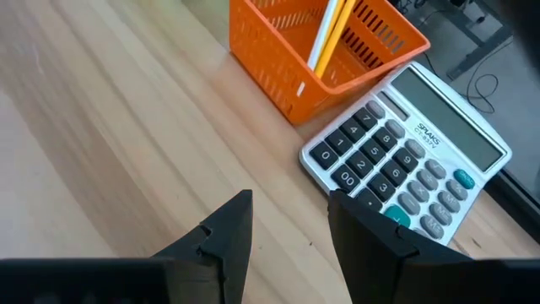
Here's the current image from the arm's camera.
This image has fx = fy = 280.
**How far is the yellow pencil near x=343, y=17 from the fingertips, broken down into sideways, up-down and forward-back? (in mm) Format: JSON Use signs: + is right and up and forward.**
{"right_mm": 55, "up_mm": 83, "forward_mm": 166}

